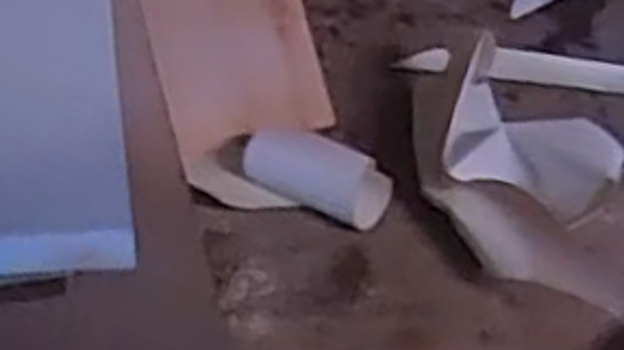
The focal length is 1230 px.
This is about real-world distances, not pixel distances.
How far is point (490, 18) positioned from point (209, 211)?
70.5cm

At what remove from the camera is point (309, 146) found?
5.795 feet

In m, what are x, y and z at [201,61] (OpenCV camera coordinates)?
(-0.166, -0.170, 1.841)

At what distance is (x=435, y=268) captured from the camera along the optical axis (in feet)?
5.543

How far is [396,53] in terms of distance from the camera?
6.799 feet

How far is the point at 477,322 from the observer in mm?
1658

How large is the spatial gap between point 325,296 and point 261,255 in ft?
0.344

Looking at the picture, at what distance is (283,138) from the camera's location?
1.774 m

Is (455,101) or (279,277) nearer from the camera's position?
(279,277)

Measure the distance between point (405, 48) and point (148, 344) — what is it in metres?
1.447

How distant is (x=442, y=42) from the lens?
6.801 ft

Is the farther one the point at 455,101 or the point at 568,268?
the point at 455,101

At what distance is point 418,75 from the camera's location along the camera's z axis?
203.1 cm

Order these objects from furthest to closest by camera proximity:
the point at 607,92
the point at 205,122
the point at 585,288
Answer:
the point at 607,92 > the point at 205,122 > the point at 585,288

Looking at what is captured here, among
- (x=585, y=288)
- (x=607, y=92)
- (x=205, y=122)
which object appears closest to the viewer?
(x=585, y=288)

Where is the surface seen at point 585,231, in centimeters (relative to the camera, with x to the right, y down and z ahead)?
(36.8, 7.6, 174.0)

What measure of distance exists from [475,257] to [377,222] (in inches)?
5.54

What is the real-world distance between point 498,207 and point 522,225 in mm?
43

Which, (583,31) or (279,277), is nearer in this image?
(279,277)

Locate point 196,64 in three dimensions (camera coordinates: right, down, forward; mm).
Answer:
(-172, -167, 1837)

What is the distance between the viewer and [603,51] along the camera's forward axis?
6.825 feet

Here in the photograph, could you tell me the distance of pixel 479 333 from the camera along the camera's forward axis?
5.421 ft

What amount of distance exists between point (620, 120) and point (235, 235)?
2.153 feet
